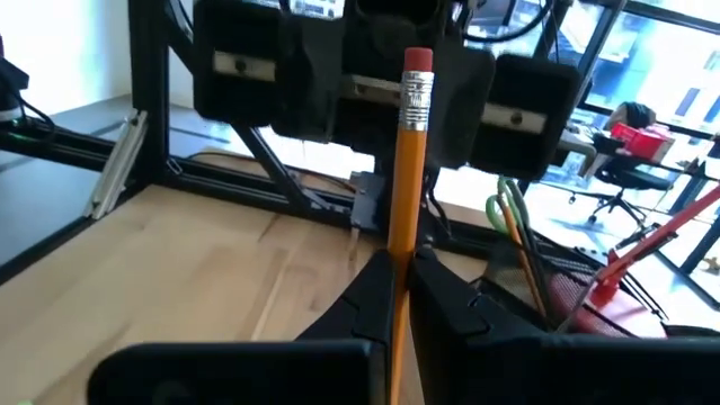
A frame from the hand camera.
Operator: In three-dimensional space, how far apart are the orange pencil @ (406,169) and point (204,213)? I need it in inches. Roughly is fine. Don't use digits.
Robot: eighteen inches
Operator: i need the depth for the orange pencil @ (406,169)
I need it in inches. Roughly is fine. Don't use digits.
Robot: four inches
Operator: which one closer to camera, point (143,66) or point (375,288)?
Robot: point (375,288)
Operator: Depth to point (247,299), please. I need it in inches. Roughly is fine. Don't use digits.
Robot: fifteen inches
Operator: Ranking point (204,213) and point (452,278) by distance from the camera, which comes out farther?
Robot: point (204,213)
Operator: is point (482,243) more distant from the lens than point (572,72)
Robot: yes
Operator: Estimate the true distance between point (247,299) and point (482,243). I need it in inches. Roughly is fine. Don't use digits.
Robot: fourteen inches
